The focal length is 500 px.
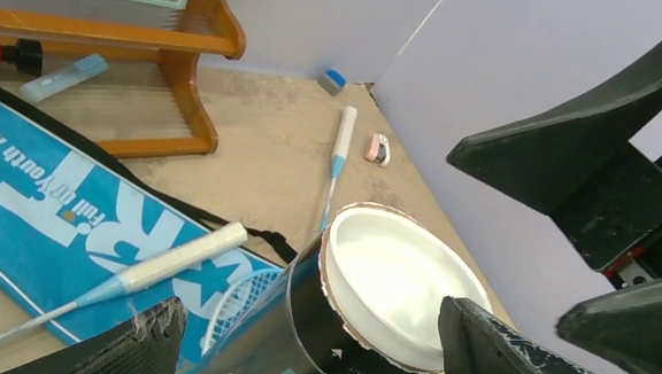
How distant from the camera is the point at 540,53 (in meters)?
0.83

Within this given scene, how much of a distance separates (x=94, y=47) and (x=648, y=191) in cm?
66.9

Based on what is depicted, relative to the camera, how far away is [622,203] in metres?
0.21

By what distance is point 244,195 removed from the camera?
0.69 metres

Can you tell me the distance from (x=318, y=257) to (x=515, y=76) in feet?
2.67

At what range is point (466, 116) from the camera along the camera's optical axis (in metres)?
0.94

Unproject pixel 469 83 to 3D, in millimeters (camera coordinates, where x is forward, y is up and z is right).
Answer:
(938, 194, 261)

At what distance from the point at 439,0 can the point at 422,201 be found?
39.6 cm

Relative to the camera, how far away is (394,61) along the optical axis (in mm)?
1070

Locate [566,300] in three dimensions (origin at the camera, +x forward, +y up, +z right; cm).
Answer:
(80.7, -19.1, 39.7)

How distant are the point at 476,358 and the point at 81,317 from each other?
0.45 m

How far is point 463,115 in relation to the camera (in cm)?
94.8

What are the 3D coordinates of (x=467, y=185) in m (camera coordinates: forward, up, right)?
(0.944, 0.002, 0.262)

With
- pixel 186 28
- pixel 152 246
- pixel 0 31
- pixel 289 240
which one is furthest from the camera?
pixel 289 240

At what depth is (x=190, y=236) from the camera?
58.7cm

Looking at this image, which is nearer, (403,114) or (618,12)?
(618,12)

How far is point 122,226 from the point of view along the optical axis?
1.787 ft

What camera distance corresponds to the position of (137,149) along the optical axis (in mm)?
618

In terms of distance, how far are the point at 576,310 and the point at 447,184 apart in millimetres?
859

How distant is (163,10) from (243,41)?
97 millimetres

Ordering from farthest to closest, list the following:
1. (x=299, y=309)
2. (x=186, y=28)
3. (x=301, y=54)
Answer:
1. (x=301, y=54)
2. (x=186, y=28)
3. (x=299, y=309)

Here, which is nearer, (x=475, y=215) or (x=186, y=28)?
(x=186, y=28)

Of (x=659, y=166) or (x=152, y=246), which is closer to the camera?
(x=659, y=166)
